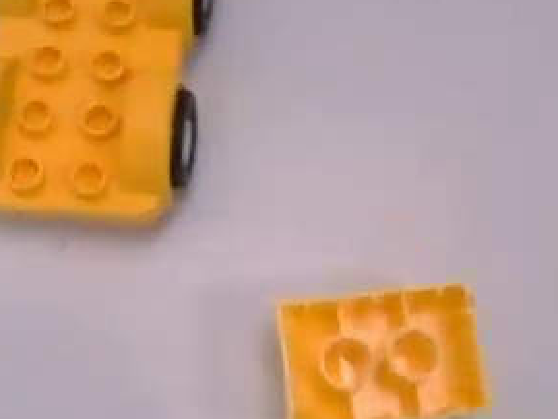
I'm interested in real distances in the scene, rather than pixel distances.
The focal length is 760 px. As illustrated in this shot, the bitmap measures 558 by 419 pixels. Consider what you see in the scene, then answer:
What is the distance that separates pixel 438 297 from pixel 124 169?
82mm

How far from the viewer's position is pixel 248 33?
0.231 m

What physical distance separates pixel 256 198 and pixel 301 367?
0.055m

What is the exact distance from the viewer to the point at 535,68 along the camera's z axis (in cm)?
23.1

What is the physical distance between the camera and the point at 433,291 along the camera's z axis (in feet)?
0.592

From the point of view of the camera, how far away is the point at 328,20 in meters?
0.234

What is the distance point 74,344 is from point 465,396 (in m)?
0.100

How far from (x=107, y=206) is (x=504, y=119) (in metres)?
0.119

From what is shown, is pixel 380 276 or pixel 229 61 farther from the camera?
pixel 229 61

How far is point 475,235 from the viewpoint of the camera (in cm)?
21.2

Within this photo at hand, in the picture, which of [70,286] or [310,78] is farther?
[310,78]

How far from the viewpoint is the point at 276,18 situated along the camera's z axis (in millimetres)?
233

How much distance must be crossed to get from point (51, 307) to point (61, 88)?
0.188ft

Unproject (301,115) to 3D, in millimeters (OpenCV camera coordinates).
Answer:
(7, -28, 222)

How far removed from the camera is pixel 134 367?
0.197m

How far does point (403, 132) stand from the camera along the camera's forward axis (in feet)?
0.728

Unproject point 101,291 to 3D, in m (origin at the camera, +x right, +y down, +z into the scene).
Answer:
(-0.047, 0.022, 0.203)

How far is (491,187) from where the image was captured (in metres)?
0.217

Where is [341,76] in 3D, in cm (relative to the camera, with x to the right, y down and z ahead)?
(1.9, -4.0, 22.7)

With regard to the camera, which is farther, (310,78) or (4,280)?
(310,78)

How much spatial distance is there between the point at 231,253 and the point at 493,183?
0.256 ft
